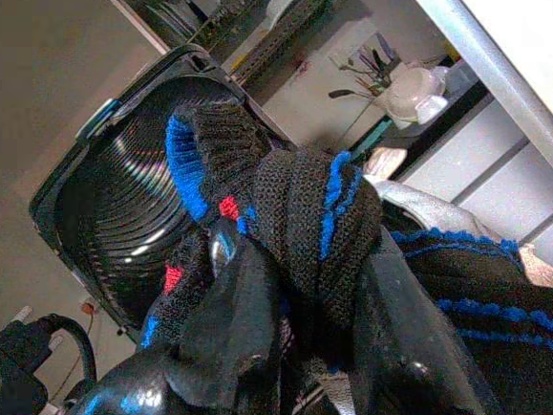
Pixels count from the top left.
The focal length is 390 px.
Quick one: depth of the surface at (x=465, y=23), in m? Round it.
The camera is 0.25m from the surface at (x=465, y=23).
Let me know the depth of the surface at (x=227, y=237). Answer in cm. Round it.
I'd estimate 8cm.
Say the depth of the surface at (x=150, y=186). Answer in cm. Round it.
71cm, roughly.
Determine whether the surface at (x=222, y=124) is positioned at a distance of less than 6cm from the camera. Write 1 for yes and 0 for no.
0
